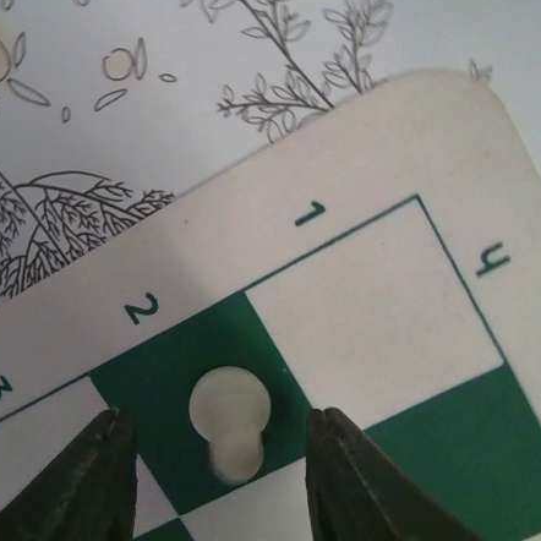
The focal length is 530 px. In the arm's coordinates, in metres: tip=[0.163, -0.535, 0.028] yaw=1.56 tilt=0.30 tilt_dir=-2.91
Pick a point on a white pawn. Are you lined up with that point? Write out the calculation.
White pawn: at (228, 397)
Going straight down, the gripper lands at: (221, 428)
Gap right in the picture ~ 0.001 m
Gap up in the picture ~ 0.004 m
Picture right, in the arm's axes = (cos(yaw), sin(yaw)) = (cos(1.56), sin(1.56)) = (0.011, 1.000)
Picture up, in the arm's axes = (-sin(yaw), cos(yaw)) = (-1.000, 0.011)
Move = gap right * picture right + gap up * picture up = 0.001 * (0.011, 1.000) + 0.004 * (-1.000, 0.011) = (-0.004, 0.001) m
Target = tip + move = (0.163, -0.535) + (-0.004, 0.001) = (0.159, -0.534) m
Distance to move = sqrt((-0.004)**2 + 0.001**2) = 0.004 m
Lined up (within 0.02 m)? 0.004 < 0.02, so yes
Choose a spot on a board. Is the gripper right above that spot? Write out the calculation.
Board: at (361, 271)
Going straight down, the gripper lands at: (221, 428)
Gap right in the picture ~ 0.027 m
Gap up in the picture ~ 0.027 m
Picture right, in the arm's axes = (cos(yaw), sin(yaw)) = (cos(1.56), sin(1.56)) = (0.011, 1.000)
Picture up, in the arm's axes = (-sin(yaw), cos(yaw)) = (-1.000, 0.011)
Move = gap right * picture right + gap up * picture up = 0.027 * (0.011, 1.000) + 0.027 * (-1.000, 0.011) = (-0.027, 0.027) m
Target = tip + move = (0.163, -0.535) + (-0.027, 0.027) = (0.136, -0.508) m
Distance to move = sqrt((-0.027)**2 + 0.027**2) = 0.038 m
Lined up (within 0.02 m)? 0.038 >= 0.02, so no
